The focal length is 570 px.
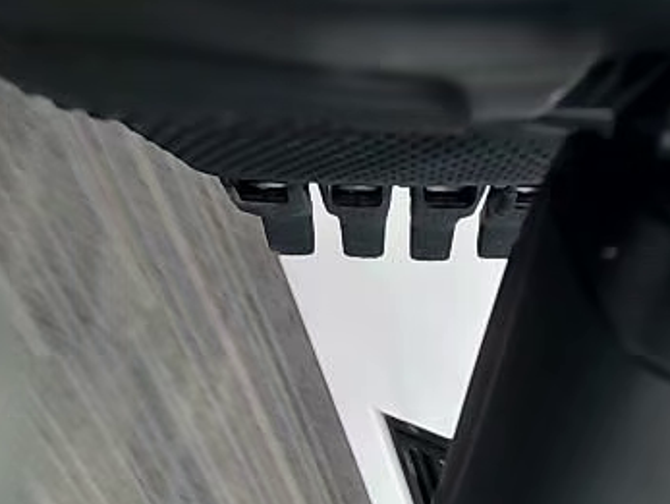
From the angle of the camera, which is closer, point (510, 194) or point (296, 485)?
point (510, 194)

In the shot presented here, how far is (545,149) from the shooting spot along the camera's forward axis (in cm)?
7.8

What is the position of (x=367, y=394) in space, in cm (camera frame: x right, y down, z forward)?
(3.9, 17.4, 69.1)

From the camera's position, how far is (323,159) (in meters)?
0.089

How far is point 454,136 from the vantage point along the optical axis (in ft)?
0.251

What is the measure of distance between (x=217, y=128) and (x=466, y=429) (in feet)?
0.163

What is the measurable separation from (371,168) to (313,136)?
0.012 m

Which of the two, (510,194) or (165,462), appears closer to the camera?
(510,194)

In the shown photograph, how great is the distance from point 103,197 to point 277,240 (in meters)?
0.516

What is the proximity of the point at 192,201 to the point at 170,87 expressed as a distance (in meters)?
0.627

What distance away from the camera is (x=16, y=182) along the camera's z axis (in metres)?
0.582

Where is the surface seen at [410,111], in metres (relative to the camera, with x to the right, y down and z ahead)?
(0.007, -0.012, 0.053)

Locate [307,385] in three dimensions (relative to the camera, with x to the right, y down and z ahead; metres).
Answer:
(-0.036, 0.174, 0.749)

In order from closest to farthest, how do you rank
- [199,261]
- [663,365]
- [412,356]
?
[663,365] → [412,356] → [199,261]

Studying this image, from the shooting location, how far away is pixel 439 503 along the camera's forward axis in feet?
0.188

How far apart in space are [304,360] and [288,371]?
0.083ft

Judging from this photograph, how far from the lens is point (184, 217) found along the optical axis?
662mm

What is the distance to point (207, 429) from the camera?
2.232ft

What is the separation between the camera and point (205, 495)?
681 mm

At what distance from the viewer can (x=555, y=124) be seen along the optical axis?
5.2 cm

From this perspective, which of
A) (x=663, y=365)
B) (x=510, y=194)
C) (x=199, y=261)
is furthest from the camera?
(x=199, y=261)

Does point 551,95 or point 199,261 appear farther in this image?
point 199,261

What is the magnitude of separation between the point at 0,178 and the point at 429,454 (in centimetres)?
49.6
